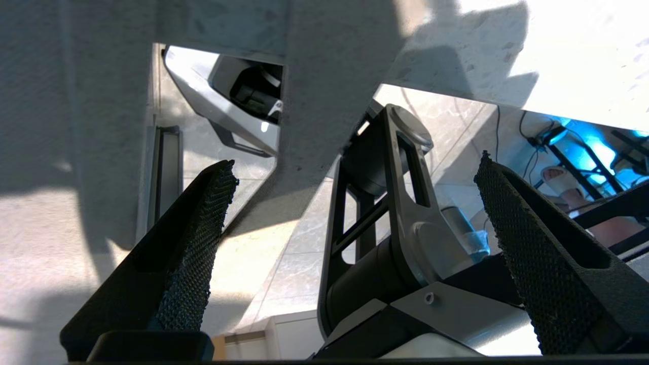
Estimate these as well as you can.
In the actual world, the surface at <258, 215> is how far from the surface at <415, 225> in centimetres? Round it. Say it as you would aloud.
Answer:
Thirty-one centimetres
Depth to the surface at <457, 31>, please. Give it in centimetres. Round it. Say it as you would aloud.
Answer:
Eight centimetres
The surface at <258, 215> or the surface at <546, 183>, which one's closer?
Answer:
The surface at <258, 215>
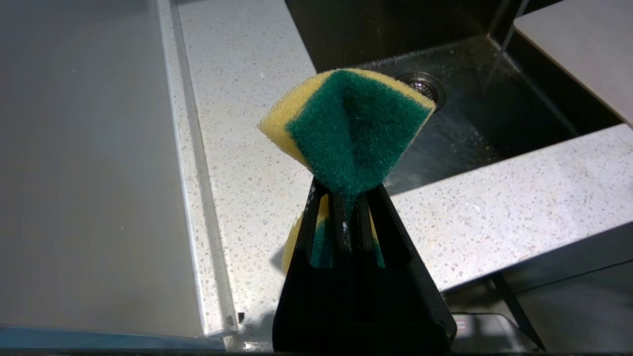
In the actual world, the surface at <405, 30> is how far from the surface at <570, 237> in centimetres? Round it. Say it as you would aloud.
Answer:
Fifty-three centimetres
Depth to the surface at <158, 189>, please. Give it in centimetres. Round it. Say it as you would aloud.
Answer:
Twenty-three centimetres
The surface at <235, 58> or the surface at <251, 250>, which one's closer?
Answer:
The surface at <251, 250>
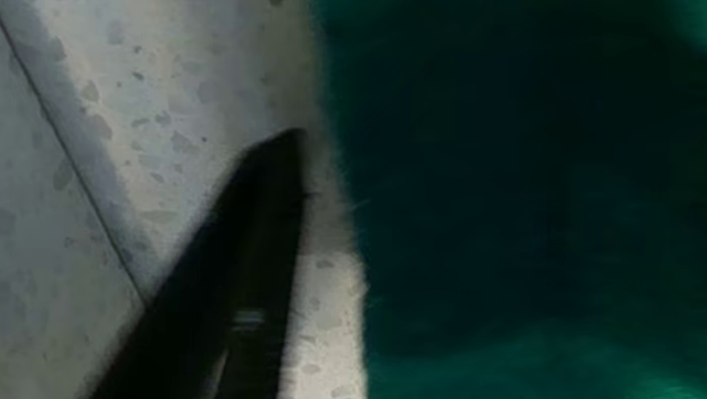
In the actual world, the surface at <625, 16> is how far from the surface at <201, 17> in centimetres? Round it. Say it as you would aloud.
Answer:
Five centimetres
Depth to the surface at <278, 101>, please. Give it in centimetres. Round it. Say it as you would aloud.
Answer:
Twelve centimetres
